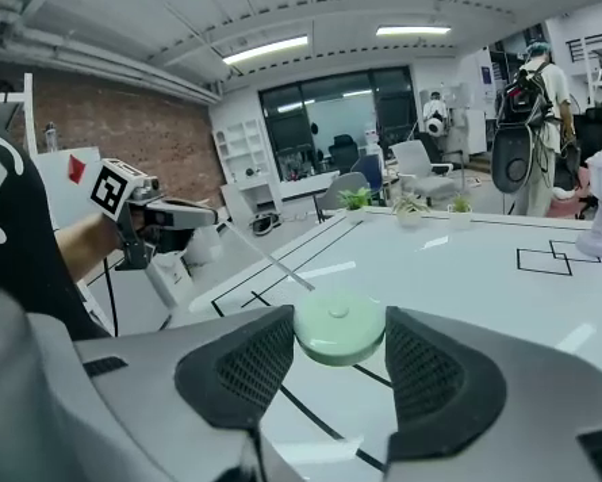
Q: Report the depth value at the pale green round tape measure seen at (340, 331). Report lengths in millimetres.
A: About 100 mm
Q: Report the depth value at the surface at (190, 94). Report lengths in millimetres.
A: About 2899 mm
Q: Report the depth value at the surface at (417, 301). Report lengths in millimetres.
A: About 280 mm
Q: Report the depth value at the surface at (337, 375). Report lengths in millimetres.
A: About 228 mm
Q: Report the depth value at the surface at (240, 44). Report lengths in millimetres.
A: About 2306 mm
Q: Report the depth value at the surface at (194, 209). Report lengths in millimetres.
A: About 303 mm
